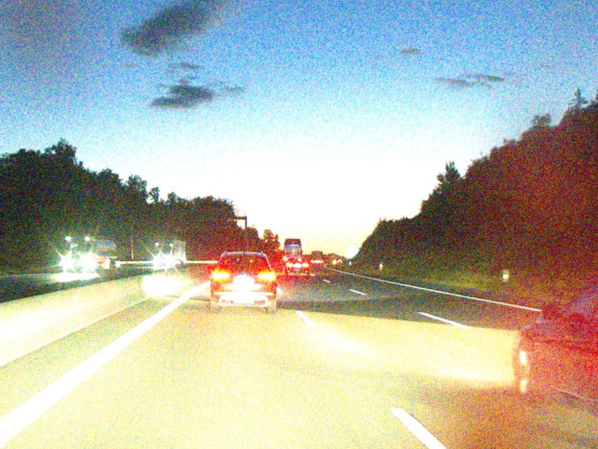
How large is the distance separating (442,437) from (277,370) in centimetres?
485

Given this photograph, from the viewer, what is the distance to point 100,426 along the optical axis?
8.48 m

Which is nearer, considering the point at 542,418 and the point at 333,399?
the point at 542,418

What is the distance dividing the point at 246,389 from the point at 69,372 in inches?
101

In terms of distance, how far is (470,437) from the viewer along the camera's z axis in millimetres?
8420

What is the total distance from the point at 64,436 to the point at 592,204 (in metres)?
51.8

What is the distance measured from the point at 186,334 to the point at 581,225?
38853 millimetres

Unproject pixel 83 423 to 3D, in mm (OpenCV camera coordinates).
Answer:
(-1991, 1743, 8717)

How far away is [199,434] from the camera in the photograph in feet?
27.0

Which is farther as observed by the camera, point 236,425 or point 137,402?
point 137,402

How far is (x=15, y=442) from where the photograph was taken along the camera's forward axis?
303 inches

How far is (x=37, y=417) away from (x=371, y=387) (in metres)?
4.31

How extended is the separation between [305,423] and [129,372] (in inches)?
164

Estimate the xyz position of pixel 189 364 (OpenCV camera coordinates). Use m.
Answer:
(-1.57, 1.90, 13.60)

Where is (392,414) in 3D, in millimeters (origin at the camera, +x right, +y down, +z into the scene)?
(917, 1787, 9548)

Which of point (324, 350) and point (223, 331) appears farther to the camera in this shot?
point (223, 331)

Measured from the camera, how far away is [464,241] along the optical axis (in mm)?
79175

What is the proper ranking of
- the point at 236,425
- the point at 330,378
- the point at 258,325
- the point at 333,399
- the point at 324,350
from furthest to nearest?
the point at 258,325, the point at 324,350, the point at 330,378, the point at 333,399, the point at 236,425

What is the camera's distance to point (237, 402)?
10.1 m

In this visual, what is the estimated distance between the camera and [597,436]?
862 centimetres

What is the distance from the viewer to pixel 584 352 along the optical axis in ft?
29.3

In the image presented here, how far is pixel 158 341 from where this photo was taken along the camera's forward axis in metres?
17.0

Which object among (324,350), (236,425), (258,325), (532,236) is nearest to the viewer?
(236,425)
